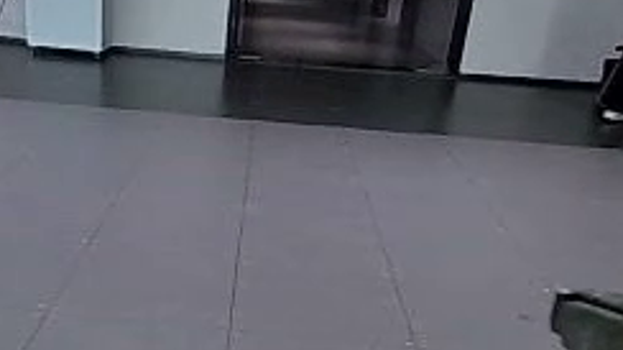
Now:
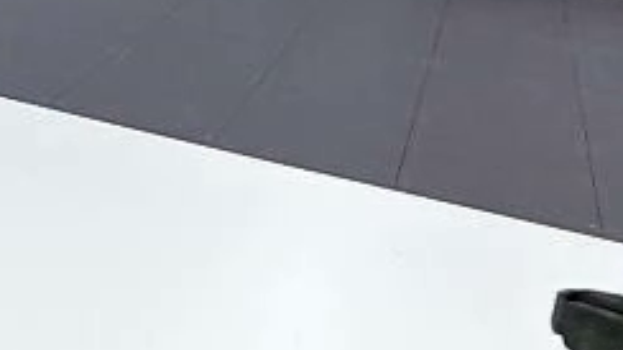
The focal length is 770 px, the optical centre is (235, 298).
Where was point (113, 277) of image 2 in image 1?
out of view
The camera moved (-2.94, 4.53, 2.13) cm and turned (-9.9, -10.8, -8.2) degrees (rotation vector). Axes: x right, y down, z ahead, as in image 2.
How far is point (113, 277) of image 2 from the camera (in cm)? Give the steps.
Match in image 1: out of view, so can't triangulate
Estimated depth ≈ 36.8 cm
